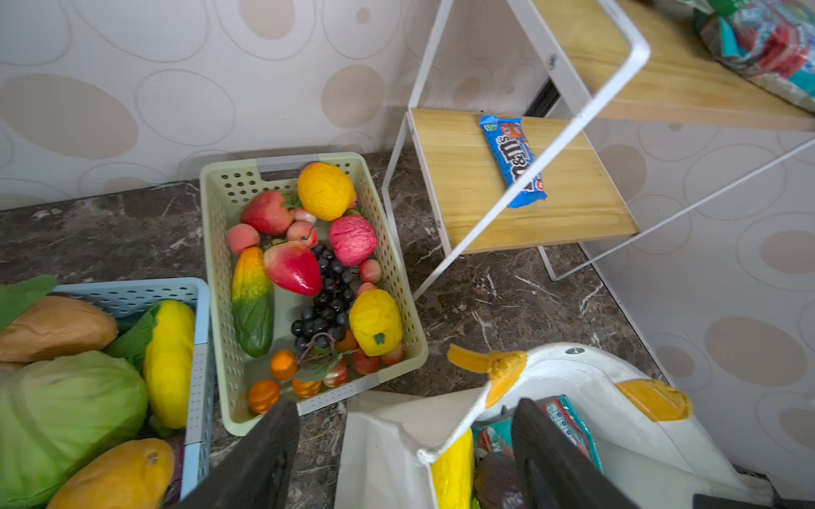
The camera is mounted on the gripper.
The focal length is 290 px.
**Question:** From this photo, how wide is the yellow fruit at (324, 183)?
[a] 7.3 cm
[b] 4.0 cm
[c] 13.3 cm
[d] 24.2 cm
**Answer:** [a]

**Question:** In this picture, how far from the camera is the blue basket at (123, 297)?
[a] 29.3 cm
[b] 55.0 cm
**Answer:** [a]

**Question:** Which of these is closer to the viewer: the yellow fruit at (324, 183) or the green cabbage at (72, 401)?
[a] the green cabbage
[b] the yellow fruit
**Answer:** [a]

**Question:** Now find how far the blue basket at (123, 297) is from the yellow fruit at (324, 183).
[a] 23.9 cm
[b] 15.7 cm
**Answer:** [a]

